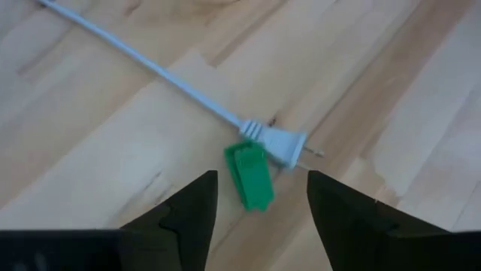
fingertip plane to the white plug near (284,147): 1.5 inches
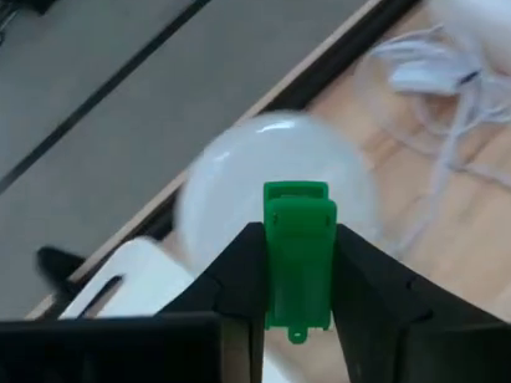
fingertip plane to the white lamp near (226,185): 2.9 inches
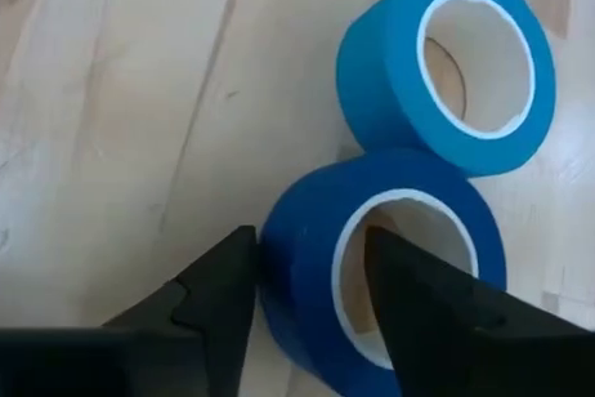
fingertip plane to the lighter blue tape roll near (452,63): 1.8 inches
